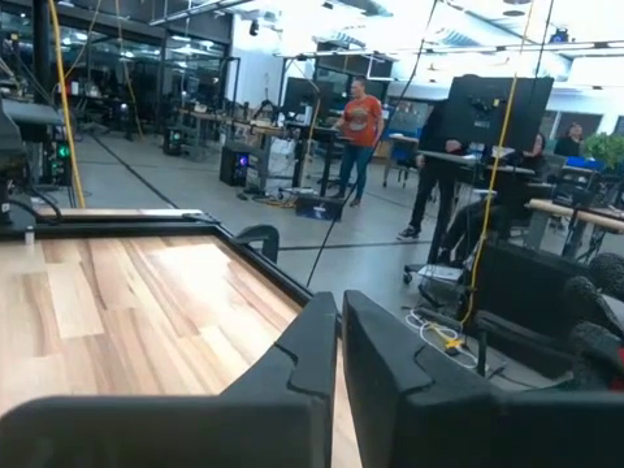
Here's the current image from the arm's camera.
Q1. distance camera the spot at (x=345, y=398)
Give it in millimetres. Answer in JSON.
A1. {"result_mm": 407}

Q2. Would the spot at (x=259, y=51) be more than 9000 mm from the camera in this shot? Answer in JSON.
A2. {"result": false}

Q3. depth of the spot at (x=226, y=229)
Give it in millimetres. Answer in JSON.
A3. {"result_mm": 812}

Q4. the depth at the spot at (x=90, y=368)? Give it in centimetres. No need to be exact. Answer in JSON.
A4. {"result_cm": 38}

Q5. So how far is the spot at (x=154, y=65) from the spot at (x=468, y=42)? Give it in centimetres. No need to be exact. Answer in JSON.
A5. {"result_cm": 437}

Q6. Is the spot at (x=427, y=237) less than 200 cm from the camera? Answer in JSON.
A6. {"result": false}

